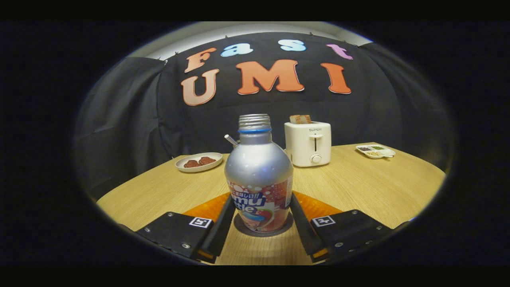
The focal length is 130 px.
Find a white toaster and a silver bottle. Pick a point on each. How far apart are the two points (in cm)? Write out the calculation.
White toaster: pixel (307, 136), depth ≈ 36.8 cm
Silver bottle: pixel (259, 168), depth ≈ 10.1 cm
Offset across the image ≈ 15.8 cm
Depth offset = 36.8 - 10.1 = 26.7 cm
Total distance = sqrt(offset across the image^2 + depth offset^2) = sqrt(15.8^2 + 26.7^2) = 31.0 cm
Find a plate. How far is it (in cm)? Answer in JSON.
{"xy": [215, 156], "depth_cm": 58.3}
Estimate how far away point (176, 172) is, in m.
0.456
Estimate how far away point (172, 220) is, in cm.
6.7
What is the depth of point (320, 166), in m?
0.383
